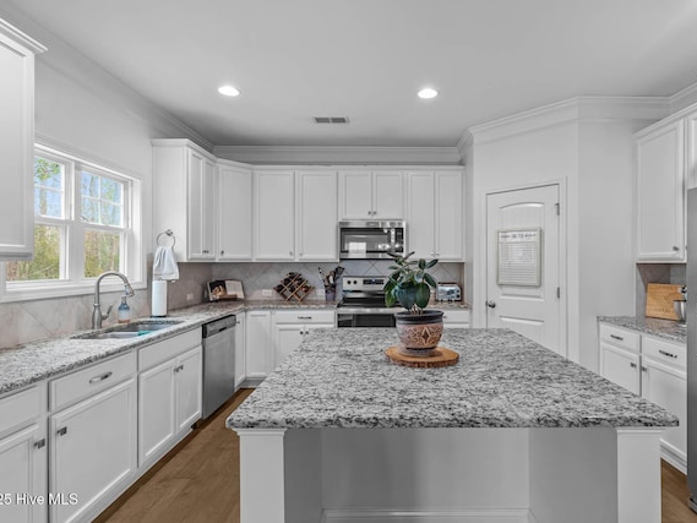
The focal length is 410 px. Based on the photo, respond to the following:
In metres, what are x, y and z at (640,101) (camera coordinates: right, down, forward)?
(2.40, -1.32, 3.29)

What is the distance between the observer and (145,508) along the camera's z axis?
2.24m

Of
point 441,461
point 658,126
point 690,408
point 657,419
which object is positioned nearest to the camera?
point 657,419

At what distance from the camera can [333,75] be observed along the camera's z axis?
2951 millimetres

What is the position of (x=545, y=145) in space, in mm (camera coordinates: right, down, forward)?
(1754, -1034, 3564)

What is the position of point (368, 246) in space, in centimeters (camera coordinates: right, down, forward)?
(22, -16, 449)

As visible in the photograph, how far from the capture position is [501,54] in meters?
2.63

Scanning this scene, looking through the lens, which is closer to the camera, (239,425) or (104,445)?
(239,425)

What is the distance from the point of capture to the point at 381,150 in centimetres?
477

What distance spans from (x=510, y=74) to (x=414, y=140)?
1609mm

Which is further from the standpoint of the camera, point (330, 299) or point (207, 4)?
point (330, 299)

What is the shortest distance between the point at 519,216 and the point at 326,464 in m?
2.90

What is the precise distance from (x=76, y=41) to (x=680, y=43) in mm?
3723

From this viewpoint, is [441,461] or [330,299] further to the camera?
[330,299]

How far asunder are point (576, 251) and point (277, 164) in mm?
3292

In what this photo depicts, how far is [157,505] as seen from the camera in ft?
7.45

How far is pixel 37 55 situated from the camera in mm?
2400

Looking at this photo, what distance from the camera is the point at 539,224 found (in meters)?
3.61

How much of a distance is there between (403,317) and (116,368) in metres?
1.63

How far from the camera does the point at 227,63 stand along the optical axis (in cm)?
278

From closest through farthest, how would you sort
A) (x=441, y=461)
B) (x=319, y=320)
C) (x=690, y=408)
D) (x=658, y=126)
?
(x=441, y=461), (x=690, y=408), (x=658, y=126), (x=319, y=320)

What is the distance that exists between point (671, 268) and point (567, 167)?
1.19 meters

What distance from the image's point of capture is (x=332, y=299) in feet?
15.7
